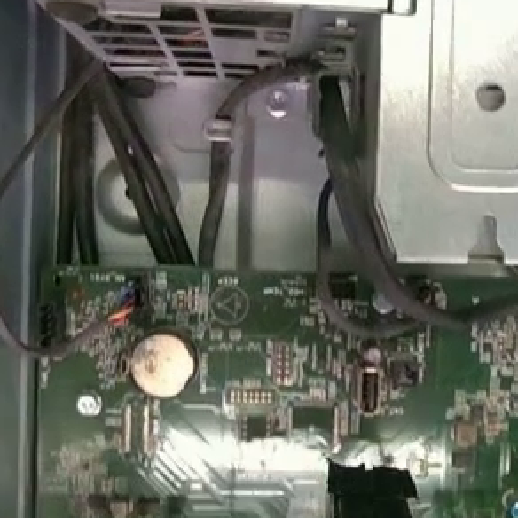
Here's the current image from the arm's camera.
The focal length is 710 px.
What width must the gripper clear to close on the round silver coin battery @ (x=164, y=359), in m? The width of the round silver coin battery @ (x=164, y=359) is 0.020 meters.
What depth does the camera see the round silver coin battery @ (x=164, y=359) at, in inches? The z-distance from the camera to the round silver coin battery @ (x=164, y=359) is 8.7 inches.
